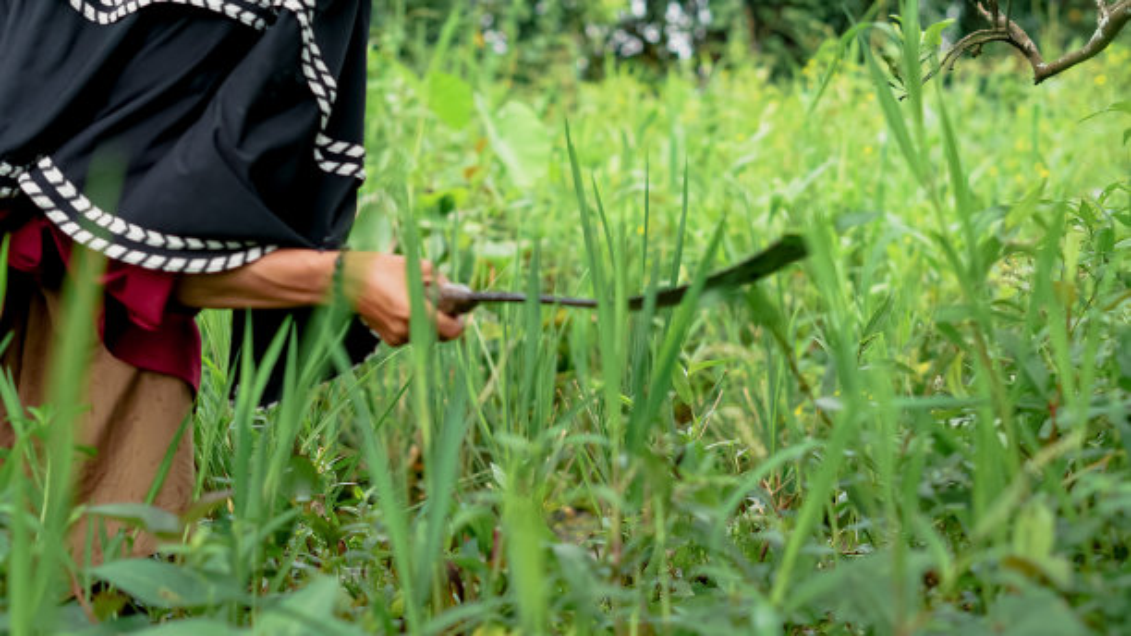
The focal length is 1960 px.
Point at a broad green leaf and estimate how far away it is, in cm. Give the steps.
Position in the image: (167, 583)
Edges: (91, 572), (244, 596)
Size in the image = √((244 - 91)² + (596 - 572)²) = 155 px
Physical size ≈ 15.3 cm
Distance from the camera = focal length × physical size / size in the image = 1960 × 15.3 / 155 = 193.5 cm
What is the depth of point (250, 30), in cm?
234.4
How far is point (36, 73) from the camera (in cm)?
229.6
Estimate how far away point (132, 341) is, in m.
2.382
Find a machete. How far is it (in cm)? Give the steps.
Position in the image: (666, 298)
Edges: (437, 305), (802, 257)
Size in the image = √((802 - 437)² + (305 - 257)²) = 368 px
Physical size ≈ 38.5 cm
Distance from the camera = focal length × physical size / size in the image = 1960 × 38.5 / 368 = 205.1 cm
